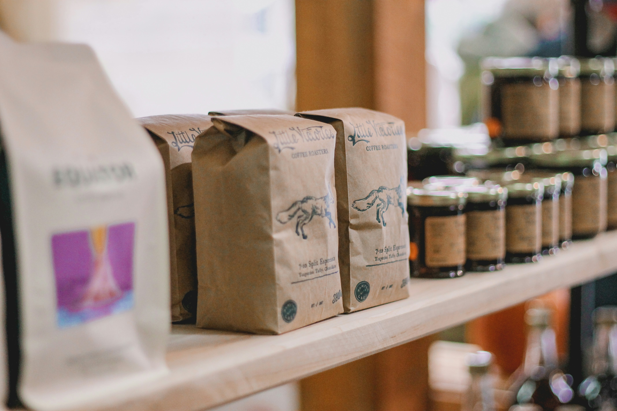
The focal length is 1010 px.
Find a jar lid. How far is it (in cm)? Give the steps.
Location: (571, 158)
Edge pixels: (532, 161), (606, 156)
Span in pixels = sqrt((606 - 532)**2 + (161 - 156)**2) = 74 px
Actual span ~ 8.4 cm
Distance = focal length * actual span / span in pixels = 1010 * 8.4 / 74 = 114.6 cm
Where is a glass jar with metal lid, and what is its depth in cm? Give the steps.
Location: (583, 187)
Edge pixels: (571, 150), (597, 233)
Span in pixels = sqrt((597 - 571)**2 + (233 - 150)**2) = 87 px
Actual span ~ 9.7 cm
Distance = focal length * actual span / span in pixels = 1010 * 9.7 / 87 = 112.6 cm
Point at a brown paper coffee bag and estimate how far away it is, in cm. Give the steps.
Location: (266, 224)
Edge pixels: (264, 115), (266, 331)
Span in pixels = sqrt((266 - 264)**2 + (331 - 115)**2) = 216 px
Actual span ~ 16.2 cm
Distance = focal length * actual span / span in pixels = 1010 * 16.2 / 216 = 75.8 cm
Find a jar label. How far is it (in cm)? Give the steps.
Location: (588, 205)
Edge pixels: (587, 235), (591, 175)
Span in pixels = sqrt((591 - 587)**2 + (235 - 175)**2) = 60 px
Actual span ~ 6.6 cm
Distance = focal length * actual span / span in pixels = 1010 * 6.6 / 60 = 111.1 cm
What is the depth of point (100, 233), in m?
0.65
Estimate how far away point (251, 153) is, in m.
0.74
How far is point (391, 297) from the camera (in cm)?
84.4
